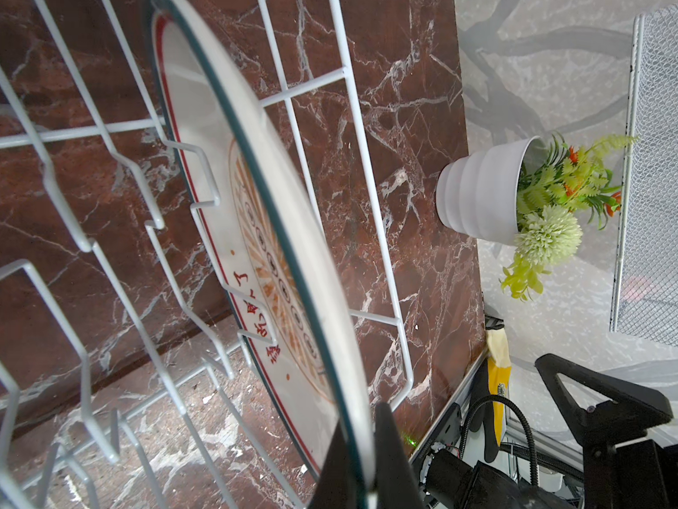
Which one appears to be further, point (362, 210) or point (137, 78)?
point (362, 210)

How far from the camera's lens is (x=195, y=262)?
0.22m

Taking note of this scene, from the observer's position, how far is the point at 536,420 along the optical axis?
2.150 feet

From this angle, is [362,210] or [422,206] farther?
[422,206]

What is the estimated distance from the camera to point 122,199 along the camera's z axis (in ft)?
0.64

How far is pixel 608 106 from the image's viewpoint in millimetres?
359

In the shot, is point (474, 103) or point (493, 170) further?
point (474, 103)

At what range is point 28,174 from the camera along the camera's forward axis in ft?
0.56

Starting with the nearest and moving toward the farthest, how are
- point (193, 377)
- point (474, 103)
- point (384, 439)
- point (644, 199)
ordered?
point (384, 439)
point (193, 377)
point (644, 199)
point (474, 103)

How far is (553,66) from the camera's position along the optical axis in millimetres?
387

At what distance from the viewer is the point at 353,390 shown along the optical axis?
64mm

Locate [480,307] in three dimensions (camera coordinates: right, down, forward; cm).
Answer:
(27.5, 9.5, 54.0)

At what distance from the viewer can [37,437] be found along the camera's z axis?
7.23 inches

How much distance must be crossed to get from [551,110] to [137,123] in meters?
0.51

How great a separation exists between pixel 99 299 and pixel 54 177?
0.07 meters

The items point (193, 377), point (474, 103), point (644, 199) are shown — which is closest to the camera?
point (193, 377)

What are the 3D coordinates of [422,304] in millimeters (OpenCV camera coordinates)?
(123, 68, 414)

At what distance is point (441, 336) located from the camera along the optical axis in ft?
1.50

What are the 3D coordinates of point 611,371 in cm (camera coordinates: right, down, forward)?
(50.0, 20.1, 48.7)

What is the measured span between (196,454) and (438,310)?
34.1 centimetres

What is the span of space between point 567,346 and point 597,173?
0.38m

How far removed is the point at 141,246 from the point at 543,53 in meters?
0.53

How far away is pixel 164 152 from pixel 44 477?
0.617ft
